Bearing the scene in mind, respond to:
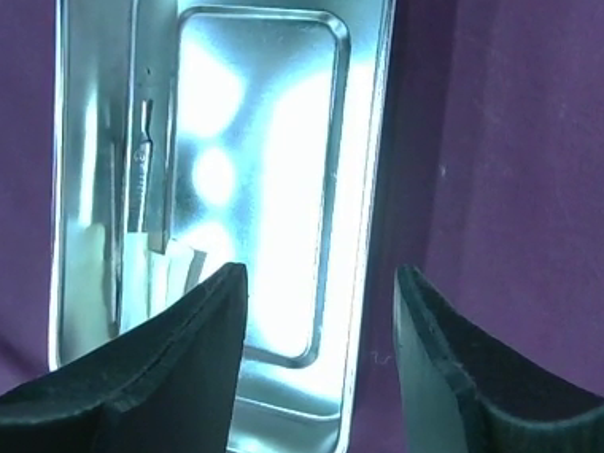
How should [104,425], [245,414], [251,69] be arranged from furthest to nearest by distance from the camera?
[245,414], [251,69], [104,425]

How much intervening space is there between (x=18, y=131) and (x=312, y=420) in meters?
0.230

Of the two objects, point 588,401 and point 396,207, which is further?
point 396,207

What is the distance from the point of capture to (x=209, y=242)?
0.325 meters

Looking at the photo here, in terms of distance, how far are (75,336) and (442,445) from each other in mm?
285

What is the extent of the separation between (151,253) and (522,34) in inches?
8.40

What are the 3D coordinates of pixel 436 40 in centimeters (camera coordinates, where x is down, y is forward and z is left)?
(-8.1, 26.1, -5.8)

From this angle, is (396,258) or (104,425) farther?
(396,258)

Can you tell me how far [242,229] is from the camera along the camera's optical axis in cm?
31.6

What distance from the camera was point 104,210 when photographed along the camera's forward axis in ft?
1.095

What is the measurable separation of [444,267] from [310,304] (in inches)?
2.76

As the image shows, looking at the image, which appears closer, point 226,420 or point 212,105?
point 226,420

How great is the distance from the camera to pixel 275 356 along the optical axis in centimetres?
32.0

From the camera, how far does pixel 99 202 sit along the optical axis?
1.078 feet

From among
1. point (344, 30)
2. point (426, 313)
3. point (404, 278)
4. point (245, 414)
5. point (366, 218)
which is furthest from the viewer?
point (245, 414)

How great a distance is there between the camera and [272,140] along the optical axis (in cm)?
30.2

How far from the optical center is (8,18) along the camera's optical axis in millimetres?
351

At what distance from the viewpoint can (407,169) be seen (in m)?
0.275

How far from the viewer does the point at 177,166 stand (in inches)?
12.80

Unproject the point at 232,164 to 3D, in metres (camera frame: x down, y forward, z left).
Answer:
(-0.031, 0.312, 0.034)

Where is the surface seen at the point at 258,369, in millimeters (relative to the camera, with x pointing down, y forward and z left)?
(74, 325, 22)

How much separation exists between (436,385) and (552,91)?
7.86 inches

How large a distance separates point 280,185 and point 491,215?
0.335 ft
